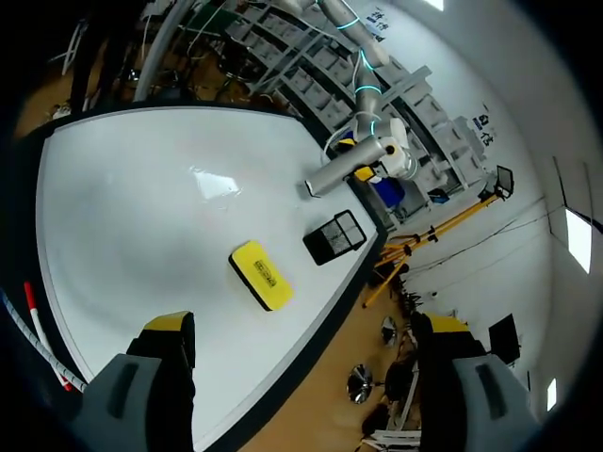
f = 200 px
Let me know the length of the yellow eraser @ [250, 261]. In m, please. Round it. Just the number.

0.11

What's the camera's distance to the yellow eraser @ [250, 261] (m)? Round it. Just the number.

0.29

